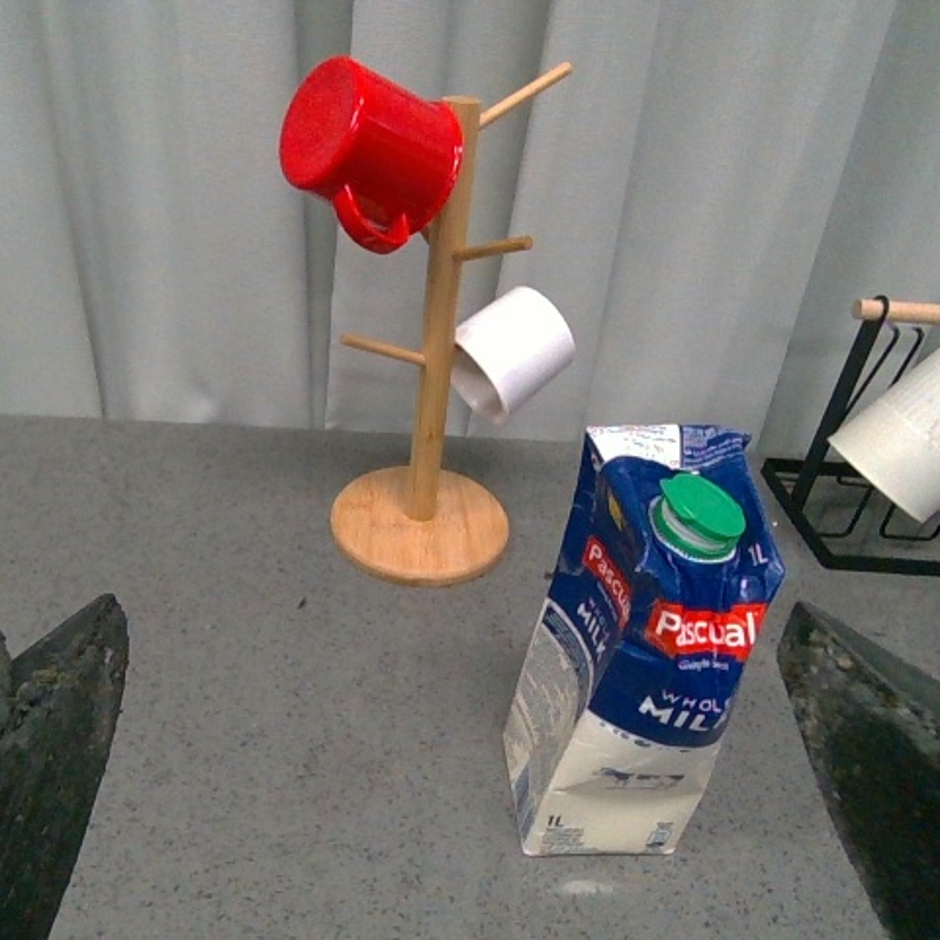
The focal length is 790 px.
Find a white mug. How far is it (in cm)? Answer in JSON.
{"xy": [927, 441], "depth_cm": 50.4}
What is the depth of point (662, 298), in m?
0.63
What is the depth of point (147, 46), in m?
0.53
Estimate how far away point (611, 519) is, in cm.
29.8
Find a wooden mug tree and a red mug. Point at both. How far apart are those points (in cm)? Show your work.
Wooden mug tree: at (418, 523), depth ≈ 57.1 cm
Red mug: at (373, 147), depth ≈ 37.4 cm
Gap in the image plane ≈ 19.3 cm
Depth gap = 57.1 - 37.4 = 19.7 cm
Straight-line distance = √(gap in the image plane² + depth gap²) = √(19.3² + 19.7²) = 27.6 cm
